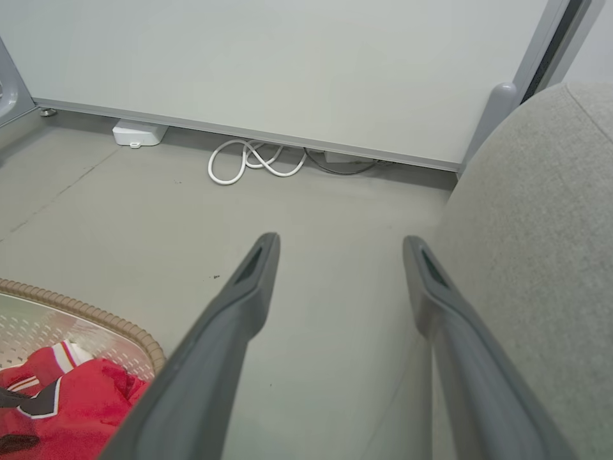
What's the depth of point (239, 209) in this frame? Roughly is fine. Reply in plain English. Somewhere near 601 mm.
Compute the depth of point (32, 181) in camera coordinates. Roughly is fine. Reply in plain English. That's 642 mm.
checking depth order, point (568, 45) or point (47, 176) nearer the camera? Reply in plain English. Point (568, 45) is closer to the camera.
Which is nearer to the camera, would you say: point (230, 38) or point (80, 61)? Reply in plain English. Going with point (230, 38).
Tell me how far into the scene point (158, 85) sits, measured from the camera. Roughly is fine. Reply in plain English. 626 mm, roughly.
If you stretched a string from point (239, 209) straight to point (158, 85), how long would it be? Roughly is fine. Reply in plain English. Looks like 290 mm.
